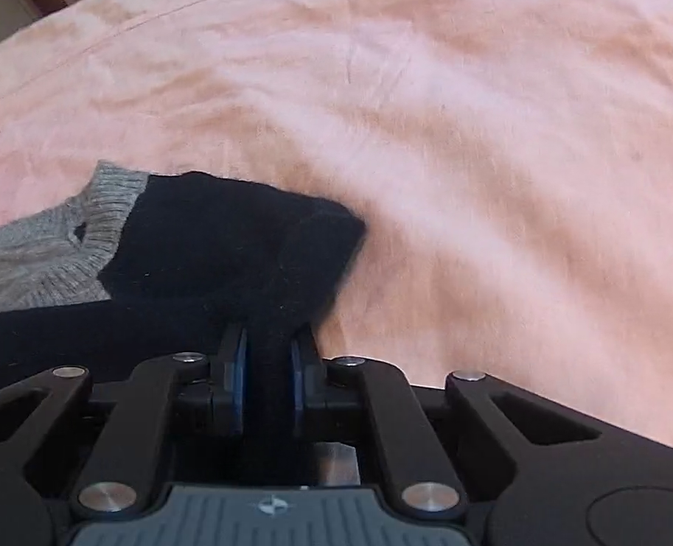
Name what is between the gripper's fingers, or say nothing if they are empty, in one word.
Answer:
Clothing
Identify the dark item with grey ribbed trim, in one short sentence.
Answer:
It is a piece of knitted clothing, such as a sweater.
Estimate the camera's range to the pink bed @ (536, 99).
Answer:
18.4 centimetres.
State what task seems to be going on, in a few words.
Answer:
Folding or handling a garment
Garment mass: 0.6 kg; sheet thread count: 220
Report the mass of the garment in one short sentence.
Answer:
The garment's mass is 0.6 kg.
